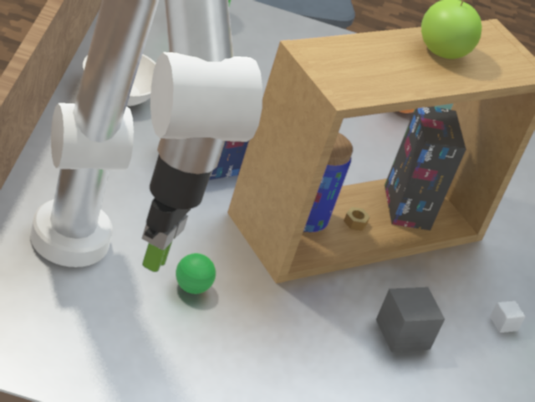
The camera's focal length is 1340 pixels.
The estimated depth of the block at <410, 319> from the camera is 1.81 m.
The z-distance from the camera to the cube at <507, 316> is 1.91 m.
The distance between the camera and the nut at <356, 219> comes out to 1.99 m.
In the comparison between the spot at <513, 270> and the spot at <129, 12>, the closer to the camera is the spot at <129, 12>.
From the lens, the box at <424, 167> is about 1.96 m away.
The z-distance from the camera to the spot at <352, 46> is 1.82 m.
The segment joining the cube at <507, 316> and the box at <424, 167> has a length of 0.25 m.
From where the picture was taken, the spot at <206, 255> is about 1.82 m away.
